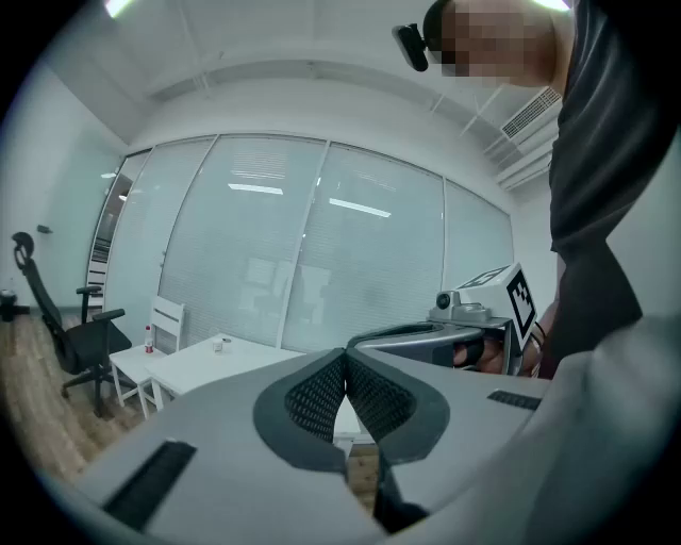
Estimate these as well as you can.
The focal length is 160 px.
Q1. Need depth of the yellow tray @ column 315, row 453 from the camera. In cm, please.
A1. Not in view.

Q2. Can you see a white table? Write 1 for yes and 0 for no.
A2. 1

